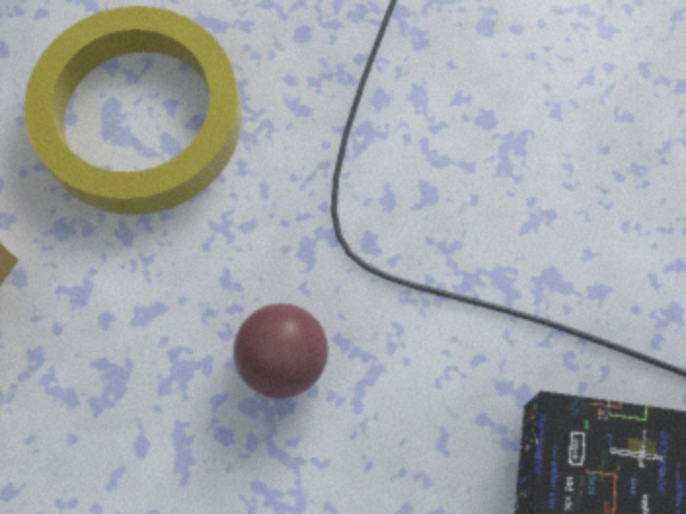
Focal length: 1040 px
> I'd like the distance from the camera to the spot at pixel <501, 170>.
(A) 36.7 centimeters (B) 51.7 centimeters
(B)
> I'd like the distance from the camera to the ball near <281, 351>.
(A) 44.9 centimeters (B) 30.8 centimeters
(A)
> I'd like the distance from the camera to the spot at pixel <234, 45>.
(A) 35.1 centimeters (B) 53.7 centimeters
(B)
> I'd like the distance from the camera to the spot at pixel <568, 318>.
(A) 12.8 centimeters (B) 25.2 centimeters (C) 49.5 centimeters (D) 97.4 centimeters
(C)
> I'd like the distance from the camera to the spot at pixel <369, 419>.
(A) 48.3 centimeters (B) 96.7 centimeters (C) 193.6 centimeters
(A)
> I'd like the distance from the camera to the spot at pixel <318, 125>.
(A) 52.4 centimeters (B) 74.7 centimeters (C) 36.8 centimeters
(A)
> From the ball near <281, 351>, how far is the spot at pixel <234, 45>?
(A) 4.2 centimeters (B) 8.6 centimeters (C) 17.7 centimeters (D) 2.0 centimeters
(C)
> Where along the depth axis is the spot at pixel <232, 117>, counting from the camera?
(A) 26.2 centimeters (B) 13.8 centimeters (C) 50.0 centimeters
(C)
